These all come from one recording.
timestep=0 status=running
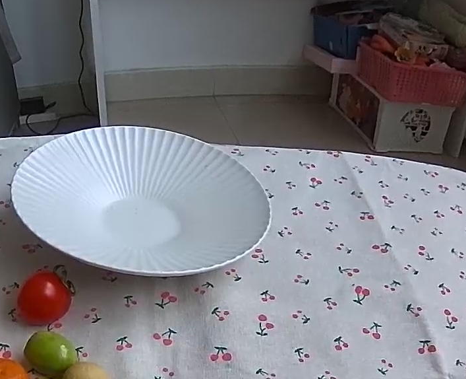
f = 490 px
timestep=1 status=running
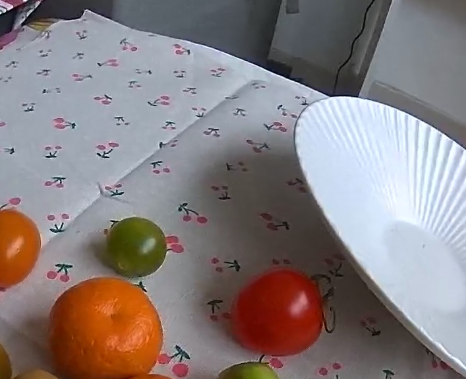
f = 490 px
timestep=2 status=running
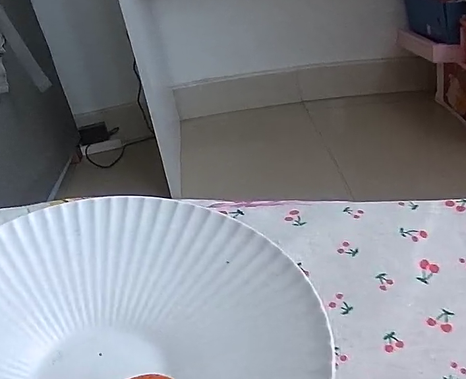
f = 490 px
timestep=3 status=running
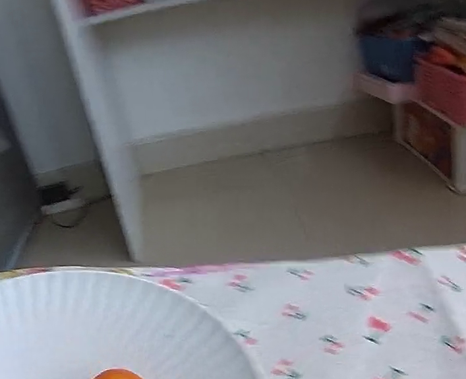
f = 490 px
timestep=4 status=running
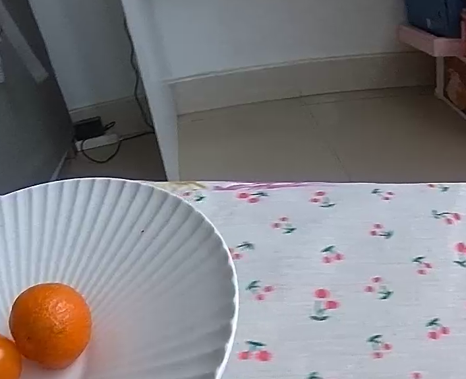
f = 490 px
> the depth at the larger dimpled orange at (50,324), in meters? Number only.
0.183
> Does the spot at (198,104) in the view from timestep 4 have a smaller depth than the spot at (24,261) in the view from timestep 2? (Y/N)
N
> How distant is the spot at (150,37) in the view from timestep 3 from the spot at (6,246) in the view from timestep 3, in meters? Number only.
0.598
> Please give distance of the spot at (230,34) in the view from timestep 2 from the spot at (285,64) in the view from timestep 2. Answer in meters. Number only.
0.162
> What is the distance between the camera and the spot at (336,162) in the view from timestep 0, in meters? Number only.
0.526
